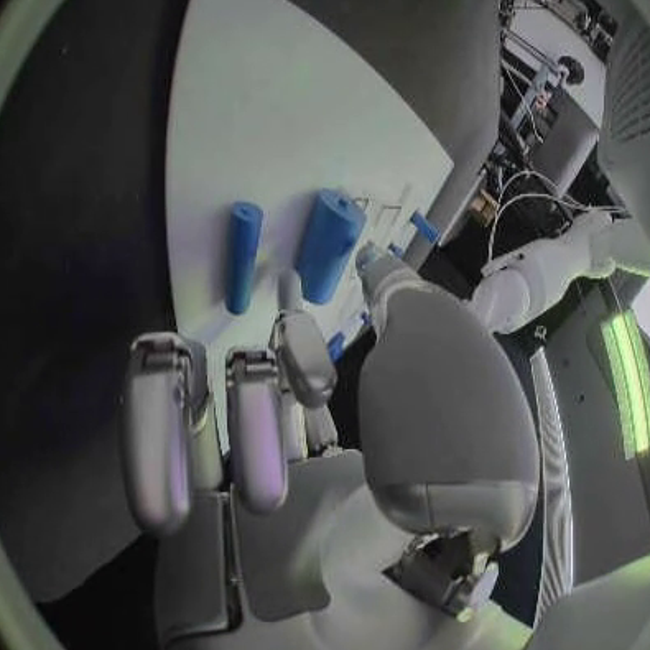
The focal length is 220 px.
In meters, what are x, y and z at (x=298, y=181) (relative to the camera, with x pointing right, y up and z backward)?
(-0.015, 0.064, -0.113)

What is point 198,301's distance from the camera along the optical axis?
0.11 metres

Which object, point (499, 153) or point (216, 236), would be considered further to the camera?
point (499, 153)

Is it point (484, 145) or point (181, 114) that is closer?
point (181, 114)

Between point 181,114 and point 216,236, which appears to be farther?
point 216,236

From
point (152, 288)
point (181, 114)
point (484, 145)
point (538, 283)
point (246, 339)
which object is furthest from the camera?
point (484, 145)

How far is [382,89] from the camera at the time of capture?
104 millimetres

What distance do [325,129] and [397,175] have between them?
110mm

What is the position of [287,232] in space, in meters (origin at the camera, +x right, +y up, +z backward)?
(-0.024, 0.046, -0.133)

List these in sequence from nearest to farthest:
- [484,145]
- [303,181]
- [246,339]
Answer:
[303,181], [246,339], [484,145]

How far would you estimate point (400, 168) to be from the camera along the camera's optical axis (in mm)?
178

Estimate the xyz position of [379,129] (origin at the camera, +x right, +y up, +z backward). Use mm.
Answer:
(35, 108, -126)

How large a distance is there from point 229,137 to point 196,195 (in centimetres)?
2.3

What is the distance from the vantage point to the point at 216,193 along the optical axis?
0.273 feet

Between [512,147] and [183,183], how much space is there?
863mm

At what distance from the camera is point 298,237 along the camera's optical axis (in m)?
0.14

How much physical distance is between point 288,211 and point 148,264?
0.254 ft

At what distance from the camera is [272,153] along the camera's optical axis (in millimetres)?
90

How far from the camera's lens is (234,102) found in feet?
0.21

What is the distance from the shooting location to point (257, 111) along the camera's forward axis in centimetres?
7.2

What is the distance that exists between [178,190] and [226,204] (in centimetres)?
2.4

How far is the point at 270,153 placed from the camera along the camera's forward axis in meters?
0.09
